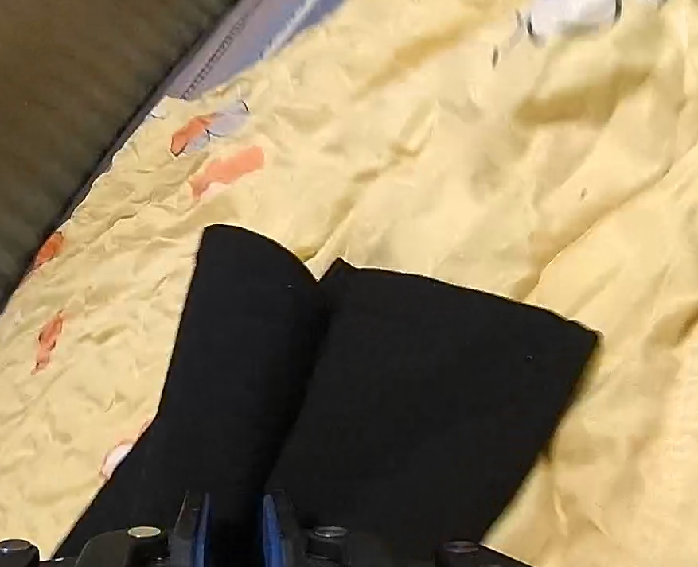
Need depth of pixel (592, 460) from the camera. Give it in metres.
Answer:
approximately 0.138 m
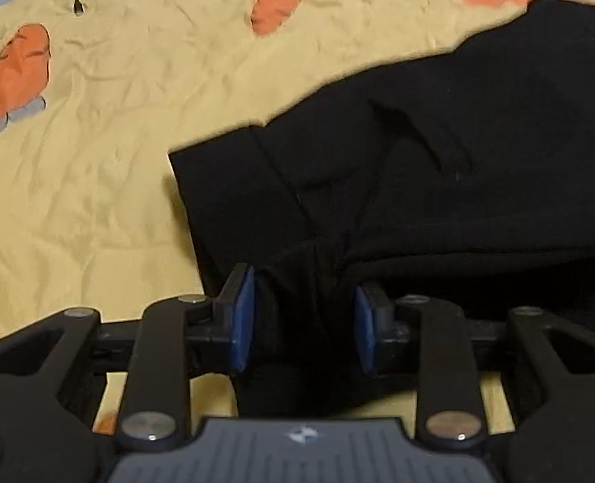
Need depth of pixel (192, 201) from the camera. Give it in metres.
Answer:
approximately 0.236 m
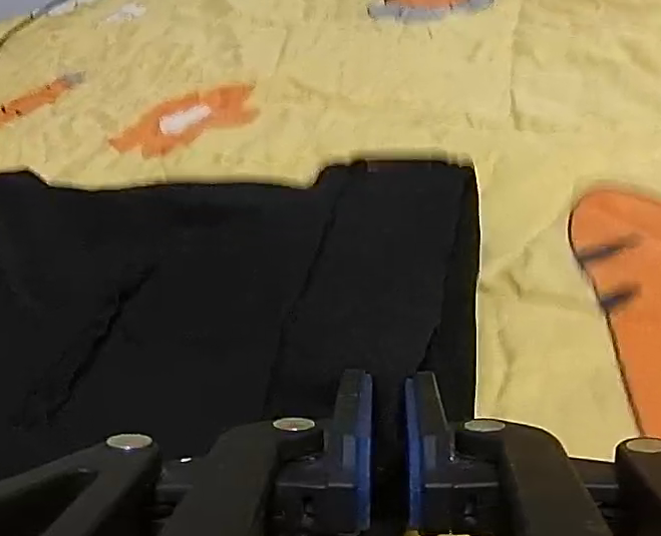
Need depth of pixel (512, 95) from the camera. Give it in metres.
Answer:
approximately 0.355 m
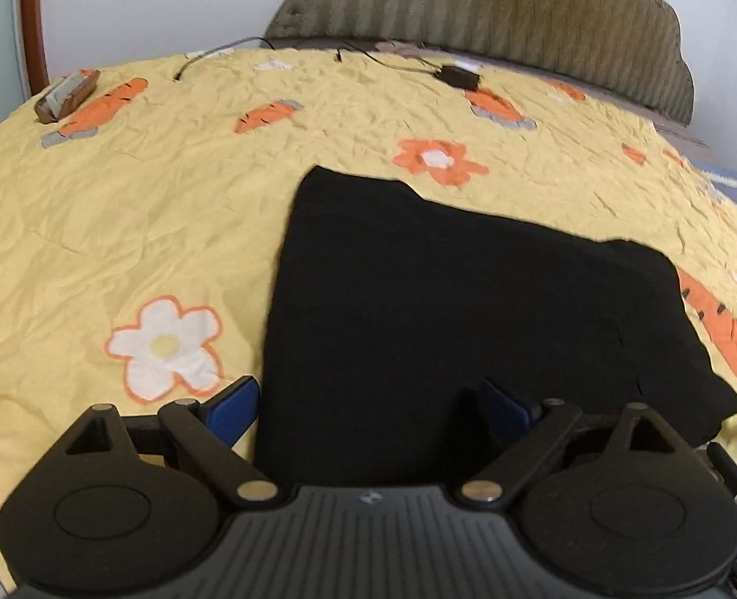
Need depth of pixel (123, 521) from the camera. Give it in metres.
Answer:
approximately 0.046 m
